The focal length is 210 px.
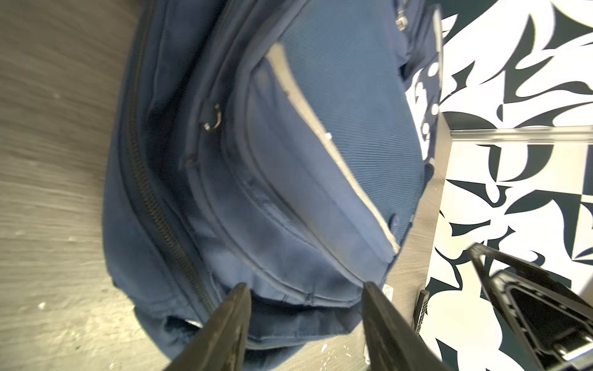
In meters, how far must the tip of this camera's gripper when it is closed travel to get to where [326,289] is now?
0.073

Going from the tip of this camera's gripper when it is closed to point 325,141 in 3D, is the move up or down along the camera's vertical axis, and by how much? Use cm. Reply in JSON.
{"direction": "up", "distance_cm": 7.0}

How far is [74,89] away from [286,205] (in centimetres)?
12.9

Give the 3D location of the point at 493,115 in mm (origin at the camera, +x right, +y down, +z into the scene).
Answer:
(569, -178, 611)

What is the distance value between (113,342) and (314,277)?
0.452ft

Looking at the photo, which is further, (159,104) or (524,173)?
(524,173)

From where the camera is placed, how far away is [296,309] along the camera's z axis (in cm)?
16.5

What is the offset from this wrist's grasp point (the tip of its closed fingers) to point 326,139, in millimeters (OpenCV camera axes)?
(14, -71, 19)

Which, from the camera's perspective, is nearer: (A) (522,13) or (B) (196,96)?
(B) (196,96)

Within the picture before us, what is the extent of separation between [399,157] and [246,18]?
168mm

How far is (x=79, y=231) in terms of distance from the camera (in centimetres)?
11.9

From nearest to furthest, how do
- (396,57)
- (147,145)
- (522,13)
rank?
(147,145) → (396,57) → (522,13)

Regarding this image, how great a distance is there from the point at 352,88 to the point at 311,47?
42 mm

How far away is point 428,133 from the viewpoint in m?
0.280

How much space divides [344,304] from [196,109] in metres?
0.176

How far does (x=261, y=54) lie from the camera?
93 millimetres

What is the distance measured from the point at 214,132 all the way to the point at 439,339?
896mm

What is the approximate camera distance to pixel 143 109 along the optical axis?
8.9 cm

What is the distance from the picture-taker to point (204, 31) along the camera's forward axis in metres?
0.101

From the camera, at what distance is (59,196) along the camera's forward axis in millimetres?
112

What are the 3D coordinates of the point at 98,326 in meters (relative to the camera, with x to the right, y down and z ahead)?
(-0.127, 0.086, 0.129)

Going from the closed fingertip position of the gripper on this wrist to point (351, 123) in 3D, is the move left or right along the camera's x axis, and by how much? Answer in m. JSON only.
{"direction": "right", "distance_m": 0.035}

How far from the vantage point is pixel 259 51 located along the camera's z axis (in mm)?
93

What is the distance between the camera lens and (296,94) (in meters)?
0.101

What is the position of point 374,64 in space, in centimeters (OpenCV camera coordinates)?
(5.5, -8.0, 15.4)

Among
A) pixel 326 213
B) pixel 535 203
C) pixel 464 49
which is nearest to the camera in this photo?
pixel 326 213

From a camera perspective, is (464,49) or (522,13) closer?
(522,13)
